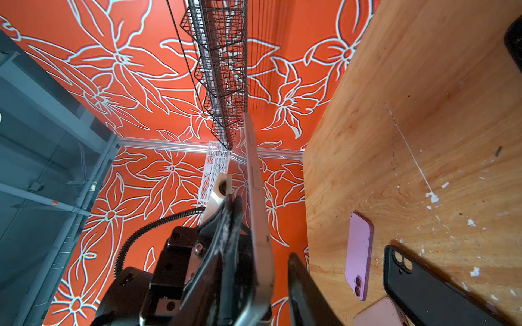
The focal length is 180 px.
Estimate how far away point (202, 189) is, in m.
0.698
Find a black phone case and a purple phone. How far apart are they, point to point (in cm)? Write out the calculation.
Black phone case: at (423, 284), depth ≈ 23.2 cm
Purple phone: at (359, 254), depth ≈ 36.7 cm
Gap across the image ≈ 3.1 cm
Depth gap = 36.7 - 23.2 = 13.5 cm
Straight-line distance = √(gap across the image² + depth gap²) = √(3.1² + 13.5²) = 13.9 cm
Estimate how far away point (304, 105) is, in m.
0.666
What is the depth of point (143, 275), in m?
0.205
